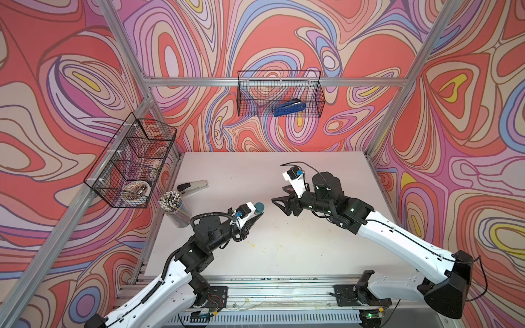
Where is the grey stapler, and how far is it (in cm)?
(197, 186), 104.9 cm
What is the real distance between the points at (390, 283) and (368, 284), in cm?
8.2
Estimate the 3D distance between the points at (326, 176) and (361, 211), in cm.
12.3
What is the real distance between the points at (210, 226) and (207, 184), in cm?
57.0
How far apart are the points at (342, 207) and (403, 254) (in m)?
0.17
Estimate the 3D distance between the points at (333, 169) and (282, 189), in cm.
54.3
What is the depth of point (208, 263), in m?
0.56
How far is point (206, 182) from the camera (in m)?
1.06
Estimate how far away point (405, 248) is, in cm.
43.9
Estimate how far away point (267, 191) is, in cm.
92.2
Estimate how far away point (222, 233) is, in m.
0.57
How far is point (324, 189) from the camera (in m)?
0.52
